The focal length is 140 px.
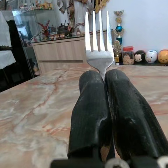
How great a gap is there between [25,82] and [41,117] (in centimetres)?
40.6

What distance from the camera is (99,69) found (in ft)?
0.362

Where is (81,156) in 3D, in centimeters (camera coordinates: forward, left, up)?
(6.1, 0.1, -3.1)

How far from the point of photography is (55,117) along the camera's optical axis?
40.6 centimetres

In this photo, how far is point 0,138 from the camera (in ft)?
1.187

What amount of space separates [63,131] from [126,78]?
11.55 inches

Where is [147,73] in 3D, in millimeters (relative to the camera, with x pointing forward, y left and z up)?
(604, -279, 45)

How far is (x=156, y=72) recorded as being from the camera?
0.603 m

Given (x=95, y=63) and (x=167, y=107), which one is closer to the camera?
(x=95, y=63)

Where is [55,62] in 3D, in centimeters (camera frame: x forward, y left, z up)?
(122.3, 24.6, 18.3)

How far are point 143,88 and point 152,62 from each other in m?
0.840

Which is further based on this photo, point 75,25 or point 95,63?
point 75,25

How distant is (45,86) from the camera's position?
0.654 m

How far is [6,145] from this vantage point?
332 mm

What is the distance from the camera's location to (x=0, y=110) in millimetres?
504

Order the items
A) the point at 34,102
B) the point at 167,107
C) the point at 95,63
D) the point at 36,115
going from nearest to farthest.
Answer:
the point at 95,63
the point at 167,107
the point at 36,115
the point at 34,102

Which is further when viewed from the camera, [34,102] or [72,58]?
[72,58]

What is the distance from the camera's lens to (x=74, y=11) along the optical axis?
1276mm

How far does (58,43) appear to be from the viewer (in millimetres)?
1121

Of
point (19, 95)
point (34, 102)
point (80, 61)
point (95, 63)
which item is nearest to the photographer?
point (95, 63)

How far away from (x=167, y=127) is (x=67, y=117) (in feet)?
0.810

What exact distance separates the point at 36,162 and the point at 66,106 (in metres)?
0.198

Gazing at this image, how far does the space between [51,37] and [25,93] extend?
748 millimetres
